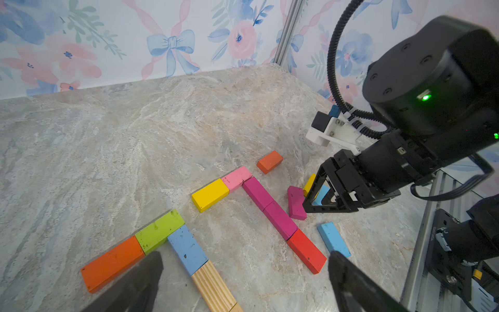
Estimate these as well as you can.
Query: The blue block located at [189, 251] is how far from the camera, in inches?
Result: About 9.6 in.
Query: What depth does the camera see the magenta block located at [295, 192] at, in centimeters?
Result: About 35.3 cm.
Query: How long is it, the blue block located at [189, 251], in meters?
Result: About 0.059 m.
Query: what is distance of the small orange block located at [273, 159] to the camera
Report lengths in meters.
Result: About 0.395 m.
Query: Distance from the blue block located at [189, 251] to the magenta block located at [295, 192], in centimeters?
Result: About 21.7 cm.
